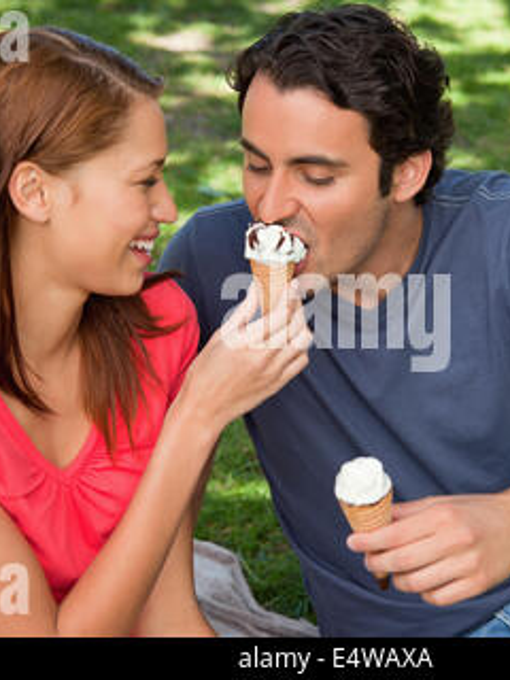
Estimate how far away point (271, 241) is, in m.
2.689
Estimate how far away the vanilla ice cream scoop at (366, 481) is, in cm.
224.8
